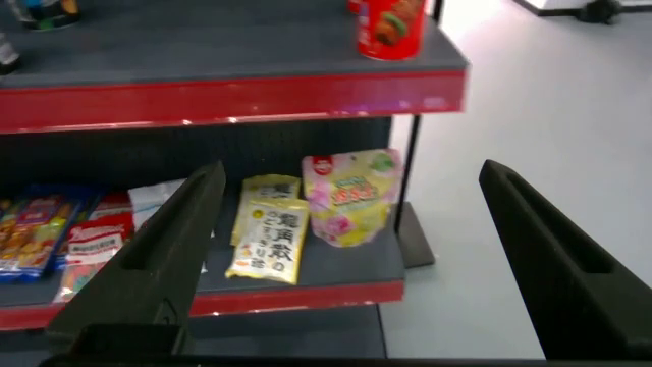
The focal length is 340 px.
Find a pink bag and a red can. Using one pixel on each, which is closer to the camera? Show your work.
Pink bag: at (351, 196), depth ≈ 62.3 cm
Red can: at (389, 28), depth ≈ 31.7 cm
Compare the depths: 31.7 < 62.3
Closer to the camera: red can
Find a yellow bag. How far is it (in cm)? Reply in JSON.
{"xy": [269, 240], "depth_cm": 68.2}
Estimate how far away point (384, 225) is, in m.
0.742
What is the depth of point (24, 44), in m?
0.392
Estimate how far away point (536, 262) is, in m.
0.090
